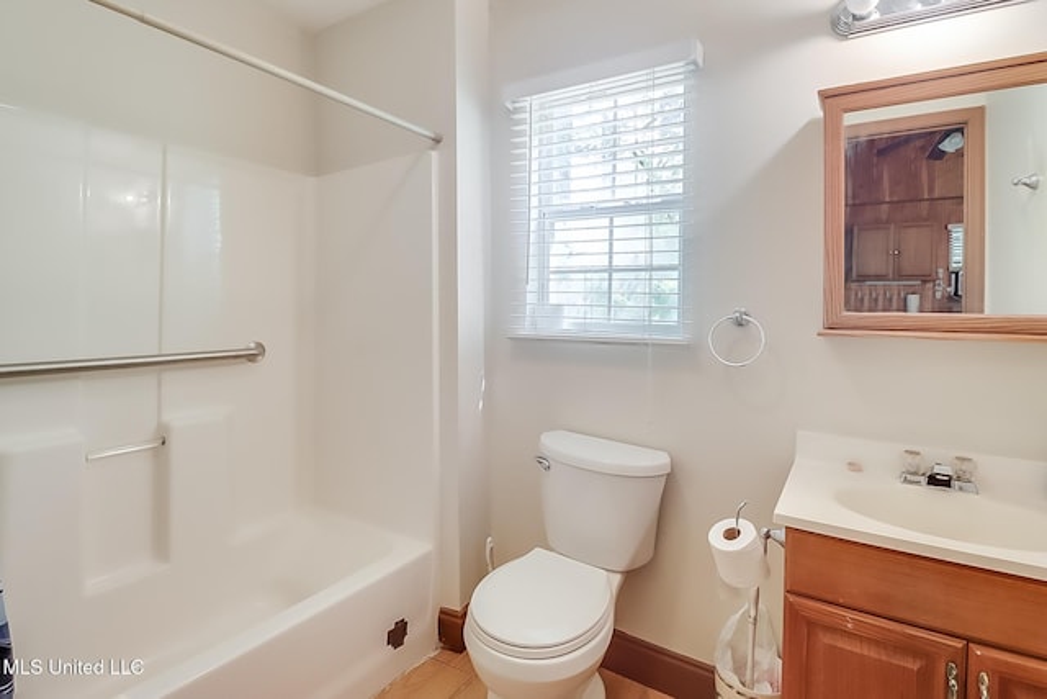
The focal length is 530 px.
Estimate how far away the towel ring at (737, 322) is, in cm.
156.5
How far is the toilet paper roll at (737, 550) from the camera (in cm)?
126.7
